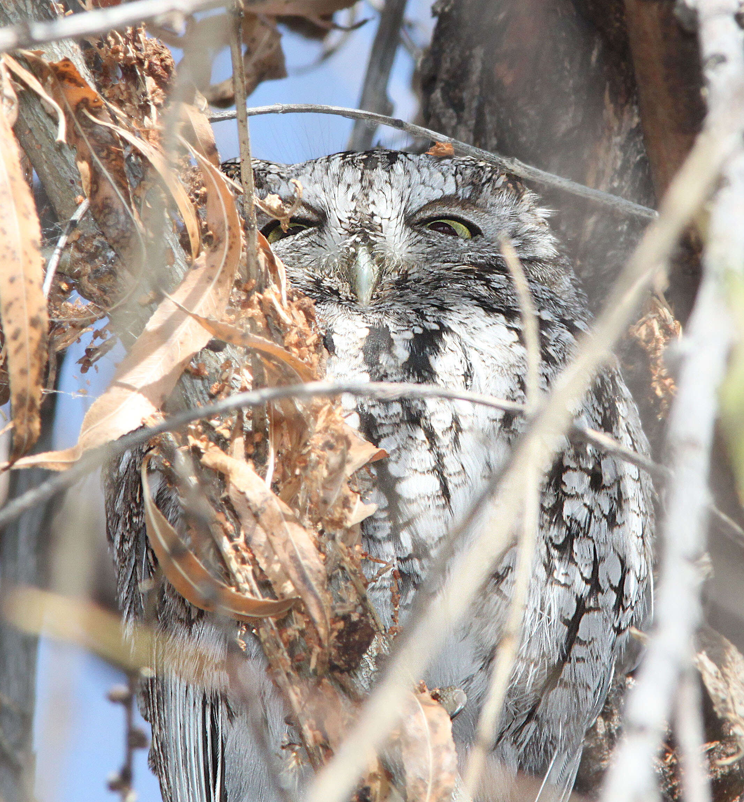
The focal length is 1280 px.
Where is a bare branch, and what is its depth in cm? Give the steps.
Position in the image: (460, 148)
Edge pixels: (216, 113), (656, 212)
Size in pixels = sqrt((656 - 216)^2 + (212 - 113)^2) = 451 px
Physical size ≈ 11.5 cm
Distance from the camera = focal length * physical size / size in pixels = 1280 * 11.5 / 451 = 32.6 cm
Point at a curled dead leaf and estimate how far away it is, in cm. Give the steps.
Position in the image: (164, 338)
Edge pixels: (61, 470), (237, 212)
Size in pixels = sqrt((237 - 61)^2 + (470 - 212)^2) = 312 px
Physical size ≈ 6.5 cm
Distance from the camera = focal length * physical size / size in pixels = 1280 * 6.5 / 312 = 26.7 cm
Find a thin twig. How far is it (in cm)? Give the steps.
Position in the image: (524, 541)
Edge pixels: (476, 793), (508, 240)
Size in pixels = sqrt((508 - 476)^2 + (793 - 240)^2) = 554 px
Physical size ≈ 11.2 cm
Distance from the camera = focal length * physical size / size in pixels = 1280 * 11.2 / 554 = 25.9 cm
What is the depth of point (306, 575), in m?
0.260
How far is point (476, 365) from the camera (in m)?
0.329
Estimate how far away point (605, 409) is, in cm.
34.1
